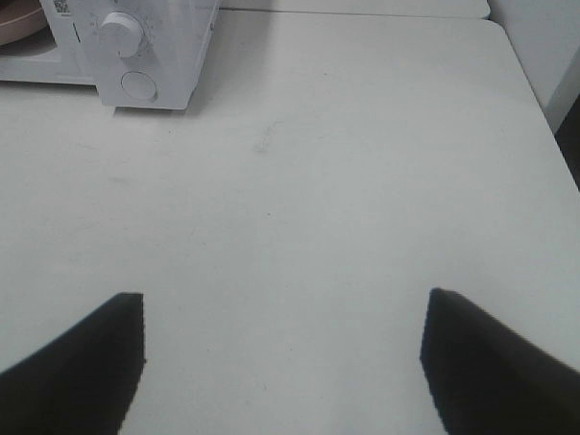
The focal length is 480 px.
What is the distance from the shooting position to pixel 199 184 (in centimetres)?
46.9

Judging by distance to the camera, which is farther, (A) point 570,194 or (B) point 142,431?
(A) point 570,194

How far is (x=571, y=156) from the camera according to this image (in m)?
0.549

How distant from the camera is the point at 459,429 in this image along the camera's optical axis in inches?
4.10

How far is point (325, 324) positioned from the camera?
37.9 cm

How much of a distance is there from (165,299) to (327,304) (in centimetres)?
13.1

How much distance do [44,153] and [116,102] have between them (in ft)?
0.294

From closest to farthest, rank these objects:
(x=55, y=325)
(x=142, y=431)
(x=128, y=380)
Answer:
(x=128, y=380)
(x=142, y=431)
(x=55, y=325)

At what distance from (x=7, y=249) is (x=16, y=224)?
2.8 cm

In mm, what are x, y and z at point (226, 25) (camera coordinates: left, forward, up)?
(88, 653, 264)

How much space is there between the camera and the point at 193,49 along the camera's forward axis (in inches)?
20.41

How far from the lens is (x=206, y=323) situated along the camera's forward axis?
0.378 metres

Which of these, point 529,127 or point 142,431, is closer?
point 142,431

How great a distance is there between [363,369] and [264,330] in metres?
0.079

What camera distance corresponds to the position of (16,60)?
0.509 metres

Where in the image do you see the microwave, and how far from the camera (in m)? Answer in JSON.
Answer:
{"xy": [160, 38], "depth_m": 0.448}

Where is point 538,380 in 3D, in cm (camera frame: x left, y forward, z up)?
(-4.0, 7.9, -2.6)

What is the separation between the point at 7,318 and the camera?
1.239ft
